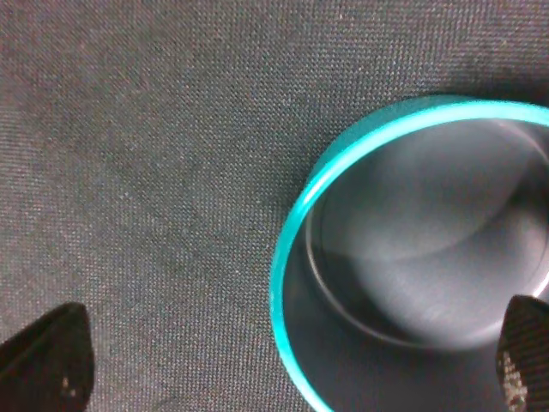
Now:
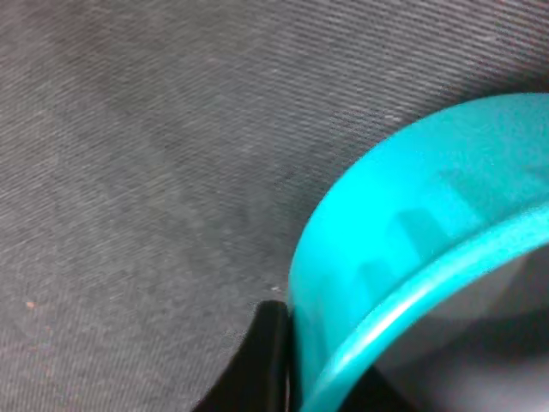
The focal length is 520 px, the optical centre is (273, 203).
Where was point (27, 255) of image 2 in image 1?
[44, 291]
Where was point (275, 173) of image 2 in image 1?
[218, 170]
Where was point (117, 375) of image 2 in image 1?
[138, 385]
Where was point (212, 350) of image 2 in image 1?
[210, 342]
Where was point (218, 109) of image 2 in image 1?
[159, 129]
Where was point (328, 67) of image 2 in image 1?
[232, 74]
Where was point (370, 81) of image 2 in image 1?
[267, 77]
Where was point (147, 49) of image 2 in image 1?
[96, 97]
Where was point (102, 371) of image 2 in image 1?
[125, 384]
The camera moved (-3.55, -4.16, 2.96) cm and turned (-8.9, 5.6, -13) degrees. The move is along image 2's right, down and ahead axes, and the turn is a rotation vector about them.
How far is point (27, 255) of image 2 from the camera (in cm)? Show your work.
In image 1: (44, 291)
Lens distortion: small
Without the rotation = (44, 291) rotated by (8.9, -5.6, 13) degrees = (-23, 151)
Shift in y = 151 - 255 = -104 px
Pixels from centre = 151 - 203 = -52 px
Depth = (focal length · move down - pixels from centre · move ahead) / shift = (520 · (-4.16) - (-52) · 2.96) / (-104) = (-2163.2 - (-153.92)) / (-104) = -2009.28 / (-104) = 19.3 cm
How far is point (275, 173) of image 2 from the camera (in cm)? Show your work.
In image 1: (218, 170)
Lens distortion: small
Without the rotation = (218, 170) rotated by (8.9, -5.6, 13) degrees = (183, 69)
Shift in y = 69 - 173 = -104 px
Pixels from centre = 69 - 203 = -134 px
Depth = (focal length · move down - pixels from centre · move ahead) / shift = (520 · (-4.16) - (-134) · 2.96) / (-104) = (-2163.2 - (-396.64)) / (-104) = -1766.56 / (-104) = 17.0 cm
